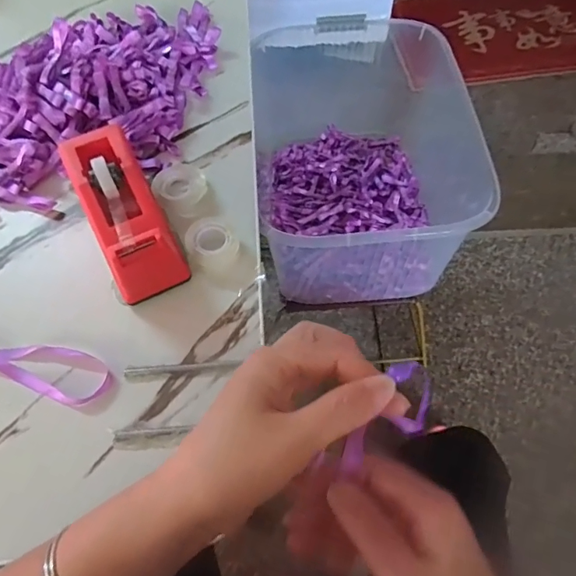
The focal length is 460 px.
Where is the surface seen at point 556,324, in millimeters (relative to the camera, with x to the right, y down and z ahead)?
(703, 95, 1205)

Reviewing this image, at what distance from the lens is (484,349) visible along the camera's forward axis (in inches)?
45.62

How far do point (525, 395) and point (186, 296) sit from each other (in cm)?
100.3

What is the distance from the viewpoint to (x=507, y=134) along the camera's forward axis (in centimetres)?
156.4

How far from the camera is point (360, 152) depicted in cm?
100.2

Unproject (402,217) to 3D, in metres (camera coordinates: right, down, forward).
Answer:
(0.217, -0.134, 0.873)

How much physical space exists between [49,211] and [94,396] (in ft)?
0.677

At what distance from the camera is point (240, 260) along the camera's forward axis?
42.9cm

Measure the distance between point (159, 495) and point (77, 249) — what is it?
1.003 feet

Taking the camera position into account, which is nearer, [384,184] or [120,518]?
[120,518]

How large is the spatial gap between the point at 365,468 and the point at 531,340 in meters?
1.110

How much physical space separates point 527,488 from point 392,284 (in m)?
0.617

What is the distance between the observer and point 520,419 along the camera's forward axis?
1.087 metres

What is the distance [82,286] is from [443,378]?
0.931m

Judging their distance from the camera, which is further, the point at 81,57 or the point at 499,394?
the point at 499,394

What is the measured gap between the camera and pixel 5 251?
1.439 feet

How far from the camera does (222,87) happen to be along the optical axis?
0.548 m

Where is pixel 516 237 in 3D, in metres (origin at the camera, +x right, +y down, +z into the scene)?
(0.672, -0.148, 1.352)

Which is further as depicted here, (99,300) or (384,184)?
(384,184)

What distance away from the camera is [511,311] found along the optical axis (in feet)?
4.005

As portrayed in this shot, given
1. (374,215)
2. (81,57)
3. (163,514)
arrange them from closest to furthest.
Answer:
1. (163,514)
2. (81,57)
3. (374,215)

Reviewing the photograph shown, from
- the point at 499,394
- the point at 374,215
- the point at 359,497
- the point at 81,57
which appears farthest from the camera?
the point at 499,394

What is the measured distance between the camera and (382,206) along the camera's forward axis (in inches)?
34.52
